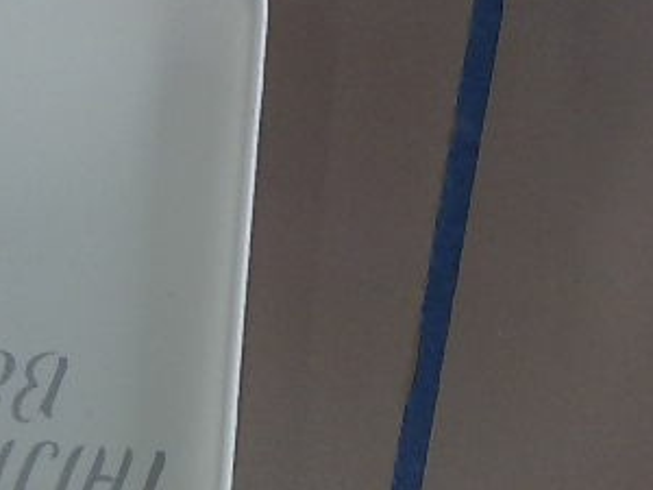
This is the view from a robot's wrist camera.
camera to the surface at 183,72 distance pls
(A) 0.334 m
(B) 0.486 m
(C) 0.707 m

A

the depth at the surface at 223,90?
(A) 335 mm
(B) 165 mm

A

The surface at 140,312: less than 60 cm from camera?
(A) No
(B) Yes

B

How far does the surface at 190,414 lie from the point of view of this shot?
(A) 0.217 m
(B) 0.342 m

B

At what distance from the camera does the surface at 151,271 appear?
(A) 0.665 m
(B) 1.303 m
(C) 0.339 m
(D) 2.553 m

C

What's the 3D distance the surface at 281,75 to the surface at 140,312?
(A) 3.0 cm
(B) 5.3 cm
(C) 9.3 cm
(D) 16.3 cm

C

